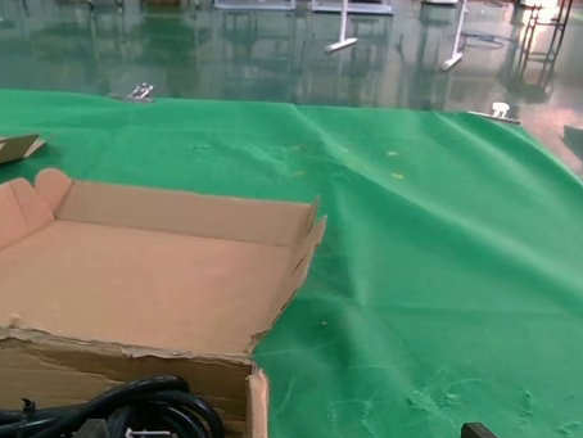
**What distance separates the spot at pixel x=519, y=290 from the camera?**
15.2 inches.

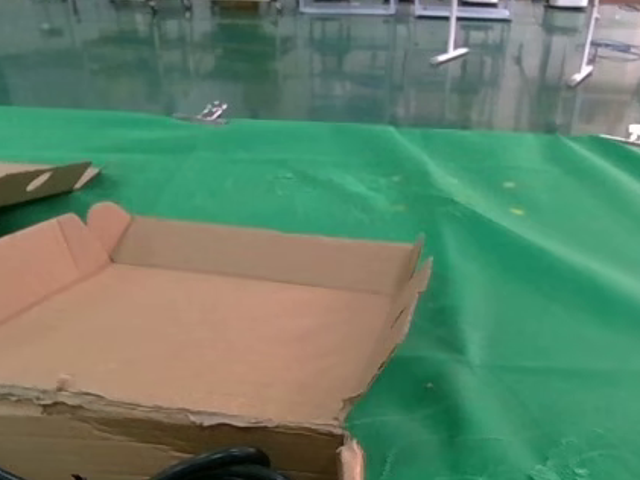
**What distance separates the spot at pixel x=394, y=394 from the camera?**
13.3 inches.

